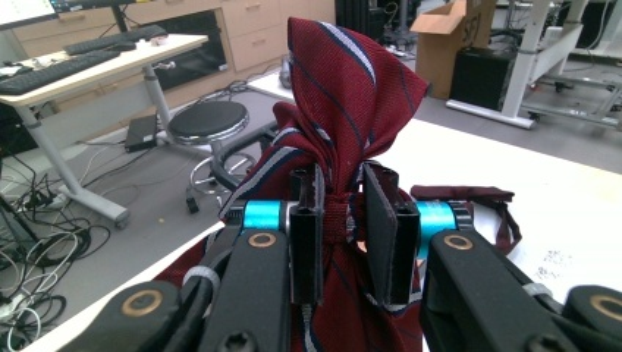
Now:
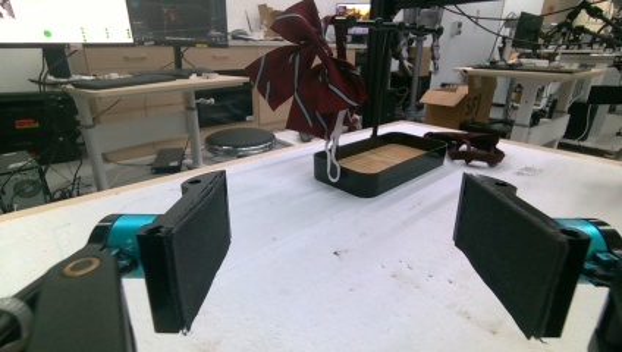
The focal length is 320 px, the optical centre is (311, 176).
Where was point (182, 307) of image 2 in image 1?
on the gripper
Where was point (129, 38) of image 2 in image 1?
[48, 8]
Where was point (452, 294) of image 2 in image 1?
out of view
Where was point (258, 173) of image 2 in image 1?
hidden
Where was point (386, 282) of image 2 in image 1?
out of view
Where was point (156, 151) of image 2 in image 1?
[127, 123]
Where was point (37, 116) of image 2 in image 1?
out of view
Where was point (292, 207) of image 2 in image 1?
out of view
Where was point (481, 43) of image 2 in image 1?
out of view
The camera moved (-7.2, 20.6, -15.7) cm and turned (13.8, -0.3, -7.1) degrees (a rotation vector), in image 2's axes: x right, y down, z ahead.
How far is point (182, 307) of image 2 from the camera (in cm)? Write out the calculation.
Same point in image 1: it moves with the camera, so can't triangulate
Depth ≈ 6.9 cm
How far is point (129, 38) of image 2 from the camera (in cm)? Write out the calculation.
Same point in image 1: (48, 8)
Lens distortion: small
Corrected for the turn = (48, 8) rotated by (-13.8, 0.3, 7.1) degrees = (92, 70)
Disparity in x = 92 − 129 = -37 px
Pixels from centre = 92 − 311 = -219 px
Depth = (focal length × move right − pixels from centre × move ahead) / disparity = (320 × (-7.2) − (-219) × (-15.7)) / (-37) = (-2304 − 3438.3) / (-37) = -5742.3 / (-37) = 155.2 cm
